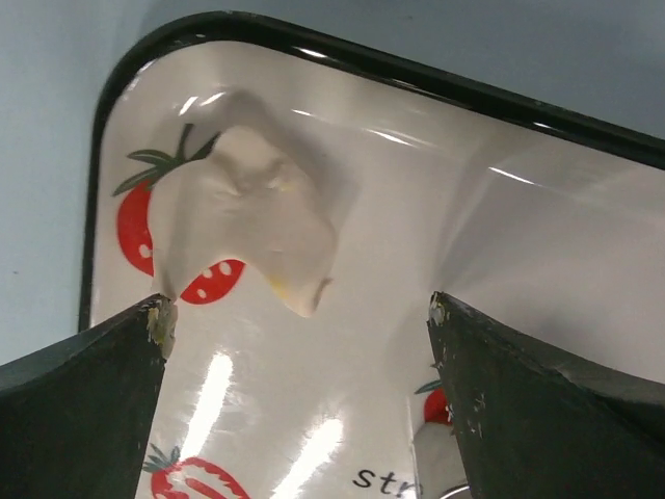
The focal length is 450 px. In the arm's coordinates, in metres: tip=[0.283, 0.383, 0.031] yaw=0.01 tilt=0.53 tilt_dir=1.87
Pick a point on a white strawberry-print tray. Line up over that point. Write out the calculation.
White strawberry-print tray: pixel (490, 213)
Spot straight below the gripper: (299, 302)
Error right in the picture ≈ 0.059 m
Error up in the picture ≈ 0.030 m
Picture right, in the arm's axes = (cos(yaw), sin(yaw)) = (cos(0.01), sin(0.01)) = (1.000, 0.010)
Picture up, in the arm's axes = (-sin(yaw), cos(yaw)) = (-0.010, 1.000)
Move = error right * picture right + error up * picture up = 0.059 * (1.000, 0.010) + 0.030 * (-0.010, 1.000) = (0.059, 0.031) m
Goal = tip + move = (0.283, 0.383) + (0.059, 0.031) = (0.342, 0.414) m
Distance to move = sqrt(0.059^2 + 0.031^2) = 0.067 m
Lined up before the move (within 0.02 m)? 0.067 >= 0.02, so no
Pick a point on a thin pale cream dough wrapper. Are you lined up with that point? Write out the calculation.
Thin pale cream dough wrapper: pixel (234, 208)
Spot straight below the gripper: (299, 302)
Error right in the picture ≈ -0.020 m
Error up in the picture ≈ 0.032 m
Picture right, in the arm's axes = (cos(yaw), sin(yaw)) = (cos(0.01), sin(0.01)) = (1.000, 0.010)
Picture up, in the arm's axes = (-sin(yaw), cos(yaw)) = (-0.010, 1.000)
Move = error right * picture right + error up * picture up = -0.020 * (1.000, 0.010) + 0.032 * (-0.010, 1.000) = (-0.020, 0.032) m
Goal = tip + move = (0.283, 0.383) + (-0.020, 0.032) = (0.263, 0.415) m
Distance to move = sqrt((-0.020)^2 + 0.032^2) = 0.038 m
Lined up (within 0.02 m)? 0.038 >= 0.02, so no
